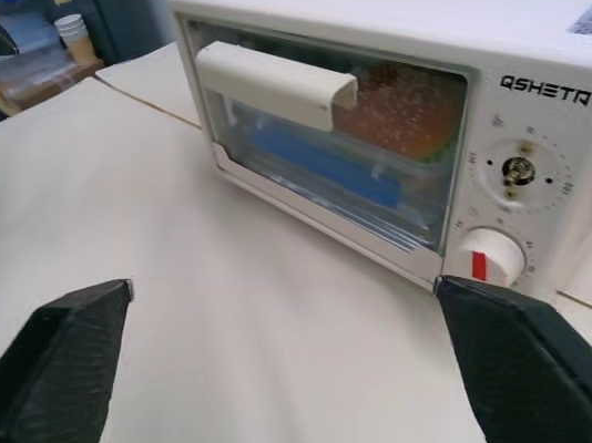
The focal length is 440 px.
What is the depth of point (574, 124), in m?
0.17
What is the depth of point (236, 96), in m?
0.28
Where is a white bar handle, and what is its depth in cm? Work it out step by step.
Location: (298, 92)
Edge pixels: (267, 112), (281, 58)
Size in pixels = √((281 - 267)² + (112 - 58)²) = 56 px
Actual size ≈ 3.1 cm
Distance from the camera = focal length × actual size / size in pixels = 440 × 3.1 / 56 = 24.4 cm
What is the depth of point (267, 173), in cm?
39.1
